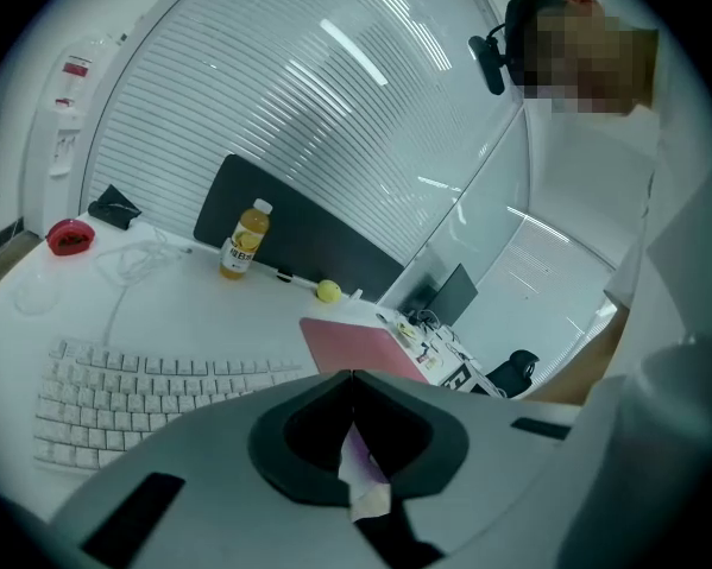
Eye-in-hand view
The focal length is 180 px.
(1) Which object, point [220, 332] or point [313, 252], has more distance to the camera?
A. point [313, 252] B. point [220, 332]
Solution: A
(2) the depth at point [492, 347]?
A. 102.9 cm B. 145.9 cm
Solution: B
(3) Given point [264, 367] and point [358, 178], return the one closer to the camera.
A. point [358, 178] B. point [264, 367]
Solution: B
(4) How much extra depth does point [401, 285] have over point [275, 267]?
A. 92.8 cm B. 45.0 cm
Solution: B
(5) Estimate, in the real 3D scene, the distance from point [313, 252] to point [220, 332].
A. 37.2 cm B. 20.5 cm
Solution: A
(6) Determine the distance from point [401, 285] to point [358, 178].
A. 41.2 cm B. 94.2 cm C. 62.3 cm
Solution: C
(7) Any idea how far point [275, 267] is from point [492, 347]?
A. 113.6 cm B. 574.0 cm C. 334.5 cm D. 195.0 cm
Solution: D
